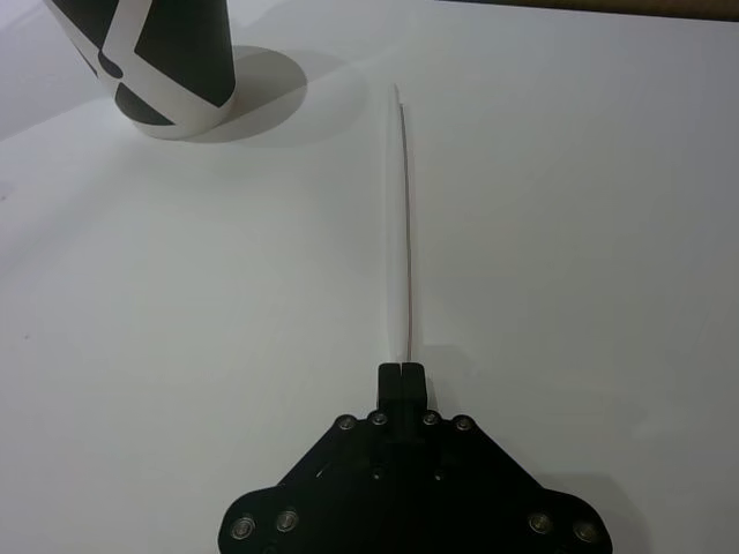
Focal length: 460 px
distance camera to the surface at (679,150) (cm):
25.1
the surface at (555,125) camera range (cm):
26.0
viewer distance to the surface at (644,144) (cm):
25.3
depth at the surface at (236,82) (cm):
27.8
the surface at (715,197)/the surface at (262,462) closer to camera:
surface at (262,462)
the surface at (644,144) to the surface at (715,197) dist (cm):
4.6
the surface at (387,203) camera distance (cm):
22.5
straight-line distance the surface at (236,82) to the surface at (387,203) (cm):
13.5
